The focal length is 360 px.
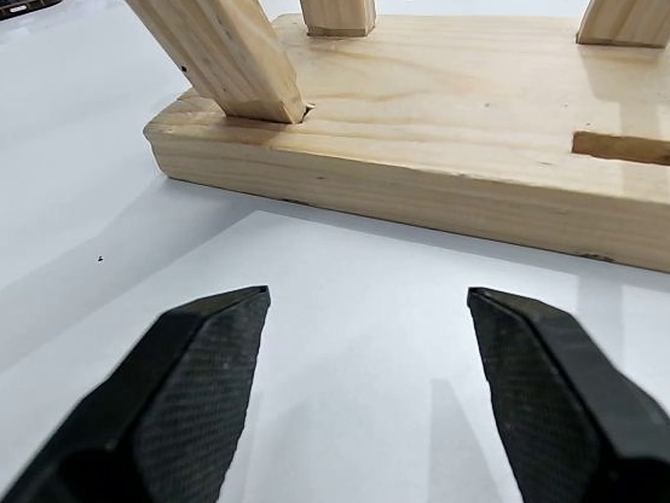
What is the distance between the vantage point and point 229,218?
0.169 metres

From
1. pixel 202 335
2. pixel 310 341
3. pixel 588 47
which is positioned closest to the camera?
pixel 202 335

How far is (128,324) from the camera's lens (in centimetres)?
13.8

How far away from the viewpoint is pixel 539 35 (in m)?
0.177

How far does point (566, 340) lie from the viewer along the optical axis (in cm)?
5.9

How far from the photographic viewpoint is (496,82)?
6.11 inches

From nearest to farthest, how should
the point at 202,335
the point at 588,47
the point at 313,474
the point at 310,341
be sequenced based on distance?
the point at 202,335, the point at 313,474, the point at 310,341, the point at 588,47

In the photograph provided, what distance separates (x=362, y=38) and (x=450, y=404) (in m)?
0.192

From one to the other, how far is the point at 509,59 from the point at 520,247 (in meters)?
0.092

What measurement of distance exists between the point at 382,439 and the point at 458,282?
0.059m

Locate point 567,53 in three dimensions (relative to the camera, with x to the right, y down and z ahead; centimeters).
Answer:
(10.4, -8.9, 16.2)

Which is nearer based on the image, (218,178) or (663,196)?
(663,196)

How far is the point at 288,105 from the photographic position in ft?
0.503

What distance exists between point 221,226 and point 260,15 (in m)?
0.081

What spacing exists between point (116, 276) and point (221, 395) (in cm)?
10.5

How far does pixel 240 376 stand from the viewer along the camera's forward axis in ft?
0.268

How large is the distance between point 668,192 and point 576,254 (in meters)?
0.032

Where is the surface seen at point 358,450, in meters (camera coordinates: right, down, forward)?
(0.006, 0.054, 0.096)

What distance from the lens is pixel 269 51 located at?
13.7cm

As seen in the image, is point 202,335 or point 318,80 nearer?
point 202,335

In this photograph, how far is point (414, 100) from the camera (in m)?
0.157

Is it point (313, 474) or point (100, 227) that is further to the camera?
point (100, 227)

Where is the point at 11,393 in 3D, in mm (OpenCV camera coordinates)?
(-106, 47, 125)
